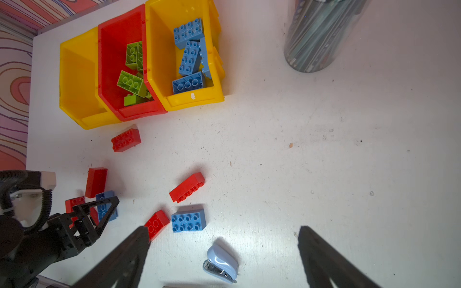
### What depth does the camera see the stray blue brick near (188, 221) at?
about 30.1 cm

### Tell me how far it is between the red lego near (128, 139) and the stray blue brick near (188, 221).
about 21.2 cm

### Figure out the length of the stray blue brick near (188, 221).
about 6.6 cm

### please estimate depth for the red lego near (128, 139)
about 36.1 cm

